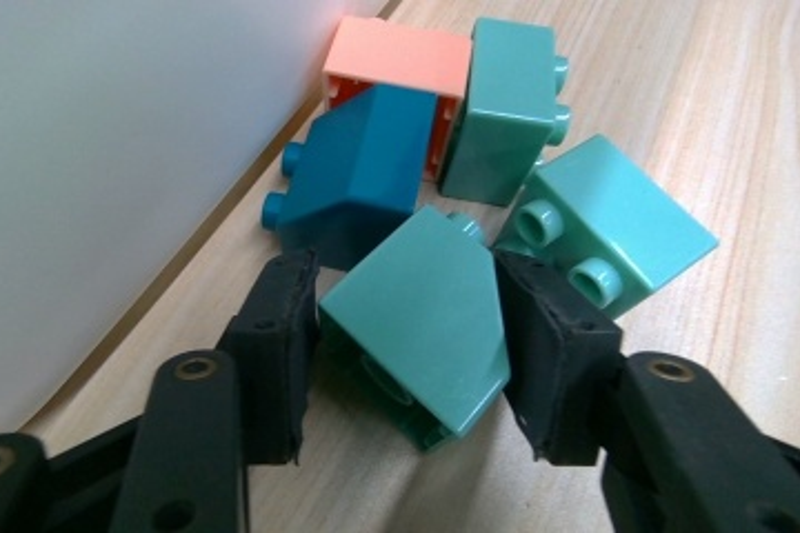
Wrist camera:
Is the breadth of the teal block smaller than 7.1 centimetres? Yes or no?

Yes.

